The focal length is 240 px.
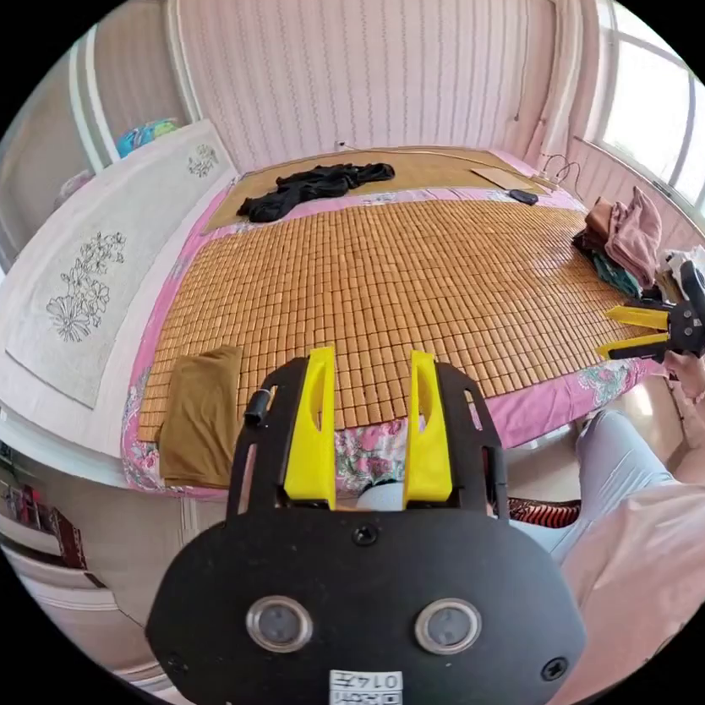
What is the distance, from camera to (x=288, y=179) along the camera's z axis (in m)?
0.98

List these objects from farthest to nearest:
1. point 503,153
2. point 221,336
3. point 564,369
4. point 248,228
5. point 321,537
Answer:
point 503,153 → point 248,228 → point 221,336 → point 564,369 → point 321,537

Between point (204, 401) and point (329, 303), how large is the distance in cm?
38.6

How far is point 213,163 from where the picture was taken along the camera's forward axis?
1.06m

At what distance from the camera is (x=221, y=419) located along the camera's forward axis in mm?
469

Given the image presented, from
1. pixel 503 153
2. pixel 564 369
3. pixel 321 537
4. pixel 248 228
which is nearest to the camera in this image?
pixel 321 537

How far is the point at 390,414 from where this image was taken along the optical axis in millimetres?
439

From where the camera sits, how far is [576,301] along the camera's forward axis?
0.50 metres

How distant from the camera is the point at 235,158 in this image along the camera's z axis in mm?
1274

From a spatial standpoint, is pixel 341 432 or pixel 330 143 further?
pixel 330 143

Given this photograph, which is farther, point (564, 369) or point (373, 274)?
point (373, 274)

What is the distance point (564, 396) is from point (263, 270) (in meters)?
0.90

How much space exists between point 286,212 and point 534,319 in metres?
0.99

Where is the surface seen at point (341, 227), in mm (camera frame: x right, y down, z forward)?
(-47, -438, 773)

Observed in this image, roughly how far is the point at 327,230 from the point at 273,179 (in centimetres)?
83.3

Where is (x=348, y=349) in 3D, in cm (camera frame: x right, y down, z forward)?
(-0.9, -0.7, 52.3)

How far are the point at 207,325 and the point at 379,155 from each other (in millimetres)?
1455

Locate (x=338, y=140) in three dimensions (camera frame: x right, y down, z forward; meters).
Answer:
(-0.138, -1.483, 1.279)

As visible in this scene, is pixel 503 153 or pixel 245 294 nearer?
pixel 245 294

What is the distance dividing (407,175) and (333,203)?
1.519ft

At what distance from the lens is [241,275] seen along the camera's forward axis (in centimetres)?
72.0

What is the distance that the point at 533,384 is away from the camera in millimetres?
415

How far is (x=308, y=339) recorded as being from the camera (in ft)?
1.82
